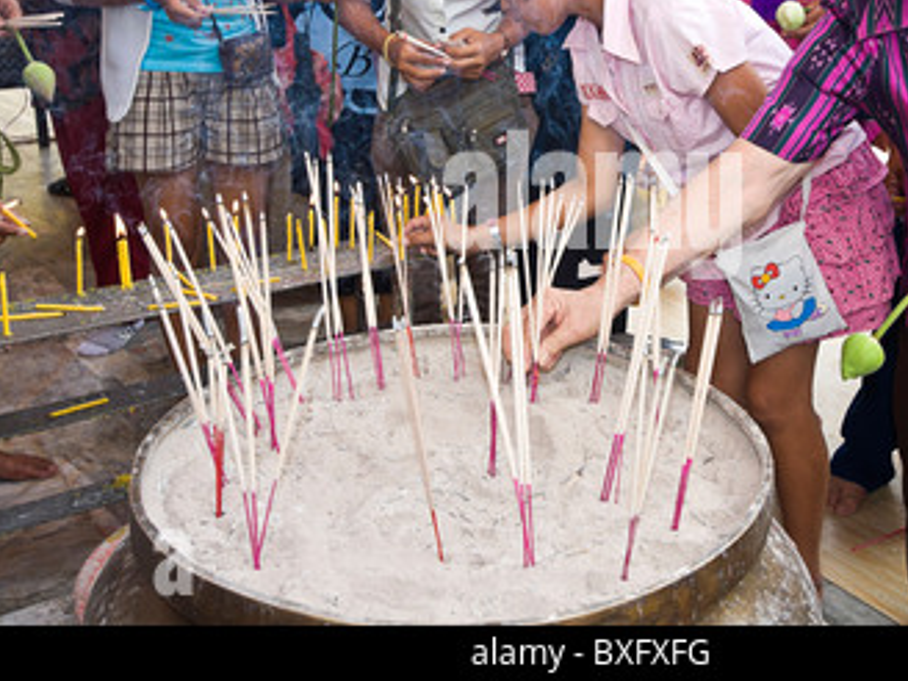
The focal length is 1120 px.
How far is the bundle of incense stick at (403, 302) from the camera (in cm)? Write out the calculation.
Opposite edges: (390, 180), (408, 368)
Real span ≈ 31.2 cm
Apparent span = sqrt((408 - 390)^2 + (368 - 180)^2) = 189 px
Distance from the camera = focal length * real span / apparent span = 1120 * 31.2 / 189 = 184.9 cm
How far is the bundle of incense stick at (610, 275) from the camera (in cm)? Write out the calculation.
Opposite edges: (628, 174), (591, 403)
Real span ≈ 30.7 cm
Apparent span = sqrt((628 - 591)^2 + (403 - 174)^2) = 232 px
Distance from the camera = focal length * real span / apparent span = 1120 * 30.7 / 232 = 148.2 cm
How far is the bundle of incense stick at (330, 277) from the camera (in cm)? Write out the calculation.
Opposite edges: (318, 160), (346, 398)
Real span ≈ 32.5 cm
Apparent span = sqrt((346 - 318)^2 + (398 - 160)^2) = 240 px
Distance from the camera = focal length * real span / apparent span = 1120 * 32.5 / 240 = 151.7 cm
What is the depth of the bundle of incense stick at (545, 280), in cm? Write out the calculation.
Opposite edges: (575, 200), (526, 395)
Real span ≈ 29.3 cm
Apparent span = sqrt((575 - 526)^2 + (395 - 200)^2) = 201 px
Distance from the camera = focal length * real span / apparent span = 1120 * 29.3 / 201 = 163.3 cm
